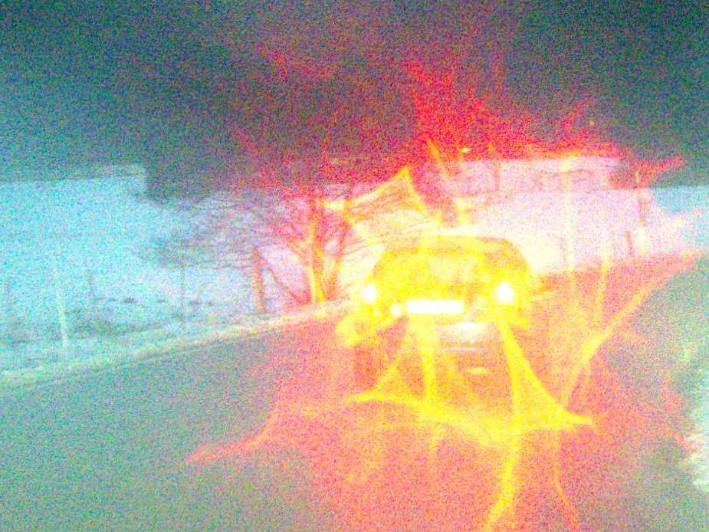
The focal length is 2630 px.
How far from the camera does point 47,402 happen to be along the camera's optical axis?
23686 mm

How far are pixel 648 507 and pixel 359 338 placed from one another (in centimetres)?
881

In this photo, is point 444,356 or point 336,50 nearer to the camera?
point 444,356

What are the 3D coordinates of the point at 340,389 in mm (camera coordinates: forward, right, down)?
(24294, -130, 1137)

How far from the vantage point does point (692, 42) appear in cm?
1789

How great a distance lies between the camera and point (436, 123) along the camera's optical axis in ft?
217

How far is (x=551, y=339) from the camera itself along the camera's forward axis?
79.2 ft

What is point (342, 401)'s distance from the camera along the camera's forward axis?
24127mm

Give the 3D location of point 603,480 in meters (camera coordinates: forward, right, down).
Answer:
(17.10, 1.61, 1.38)

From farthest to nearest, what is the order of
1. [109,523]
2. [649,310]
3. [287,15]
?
[287,15] > [649,310] > [109,523]

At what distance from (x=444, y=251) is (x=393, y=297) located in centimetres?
63

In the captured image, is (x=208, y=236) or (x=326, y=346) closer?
(x=326, y=346)

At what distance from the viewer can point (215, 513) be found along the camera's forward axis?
1467 cm

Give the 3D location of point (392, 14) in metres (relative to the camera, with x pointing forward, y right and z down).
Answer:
(67.77, 0.98, -6.44)

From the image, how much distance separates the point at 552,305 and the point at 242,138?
4632 centimetres

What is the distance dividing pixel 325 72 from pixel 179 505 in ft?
175

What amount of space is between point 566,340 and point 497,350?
2.17ft

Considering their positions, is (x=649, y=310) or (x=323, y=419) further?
(x=323, y=419)

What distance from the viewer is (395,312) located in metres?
24.3

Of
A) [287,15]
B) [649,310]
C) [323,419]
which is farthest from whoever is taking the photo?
[287,15]

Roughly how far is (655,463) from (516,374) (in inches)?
235

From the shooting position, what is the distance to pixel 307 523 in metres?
14.5

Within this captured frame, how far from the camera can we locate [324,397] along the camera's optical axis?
2431 centimetres
